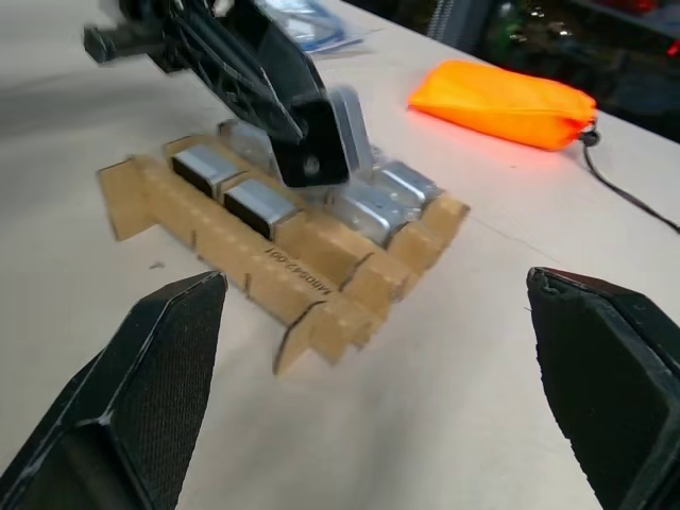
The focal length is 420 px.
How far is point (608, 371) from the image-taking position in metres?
0.07

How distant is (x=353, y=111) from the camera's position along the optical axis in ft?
0.61

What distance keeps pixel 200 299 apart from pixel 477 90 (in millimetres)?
451

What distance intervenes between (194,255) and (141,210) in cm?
4.2

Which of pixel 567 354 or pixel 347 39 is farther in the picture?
pixel 347 39

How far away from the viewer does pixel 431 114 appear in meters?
0.48

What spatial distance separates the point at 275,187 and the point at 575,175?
14.20 inches

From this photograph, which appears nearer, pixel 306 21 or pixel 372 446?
pixel 372 446

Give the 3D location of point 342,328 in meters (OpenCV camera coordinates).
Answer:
(0.004, 0.038, 0.209)

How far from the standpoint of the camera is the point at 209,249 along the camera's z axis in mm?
255

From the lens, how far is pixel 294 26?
1.726 ft

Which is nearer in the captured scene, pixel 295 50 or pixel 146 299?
pixel 146 299

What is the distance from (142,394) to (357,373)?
0.584 ft

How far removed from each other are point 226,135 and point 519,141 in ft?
1.12

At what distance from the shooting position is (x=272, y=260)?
0.756ft

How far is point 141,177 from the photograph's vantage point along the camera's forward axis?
254mm

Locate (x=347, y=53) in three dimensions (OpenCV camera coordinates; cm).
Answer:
(1.8, -27.6, 58.8)

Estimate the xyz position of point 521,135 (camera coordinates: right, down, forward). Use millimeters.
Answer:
(206, -128, 464)

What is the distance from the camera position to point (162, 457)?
0.07m

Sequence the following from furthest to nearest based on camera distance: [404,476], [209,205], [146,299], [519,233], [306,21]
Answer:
1. [306,21]
2. [519,233]
3. [209,205]
4. [404,476]
5. [146,299]

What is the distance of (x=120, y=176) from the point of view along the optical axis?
24.1 centimetres

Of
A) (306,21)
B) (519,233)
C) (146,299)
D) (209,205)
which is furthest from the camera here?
(306,21)

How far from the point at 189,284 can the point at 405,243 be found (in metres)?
0.19
